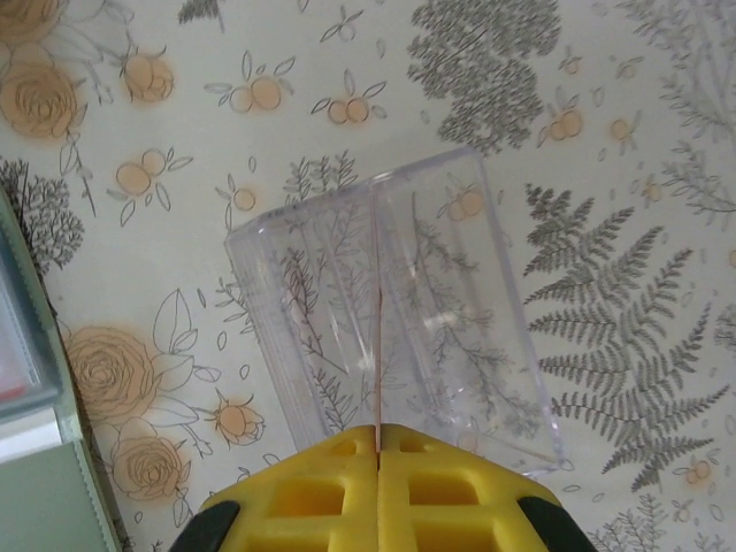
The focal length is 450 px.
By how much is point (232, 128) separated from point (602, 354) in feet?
0.629

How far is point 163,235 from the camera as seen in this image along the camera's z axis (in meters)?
0.175

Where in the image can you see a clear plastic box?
(390, 311)

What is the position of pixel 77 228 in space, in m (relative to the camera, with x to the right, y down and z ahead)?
(-0.112, -0.018, 0.170)

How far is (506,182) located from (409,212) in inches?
1.80

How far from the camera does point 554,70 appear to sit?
0.197 metres

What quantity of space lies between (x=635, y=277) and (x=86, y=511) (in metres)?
0.253

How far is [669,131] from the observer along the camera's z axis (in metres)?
0.208

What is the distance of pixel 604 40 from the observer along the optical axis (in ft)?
0.658

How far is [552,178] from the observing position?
200 mm

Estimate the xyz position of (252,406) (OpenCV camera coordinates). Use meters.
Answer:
(-0.049, 0.054, 0.184)

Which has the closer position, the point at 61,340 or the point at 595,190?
the point at 61,340

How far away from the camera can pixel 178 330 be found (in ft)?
0.584

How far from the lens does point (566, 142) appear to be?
0.657 feet

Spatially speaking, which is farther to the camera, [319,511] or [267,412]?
[267,412]

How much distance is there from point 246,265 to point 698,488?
245 mm

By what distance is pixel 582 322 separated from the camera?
8.14 inches
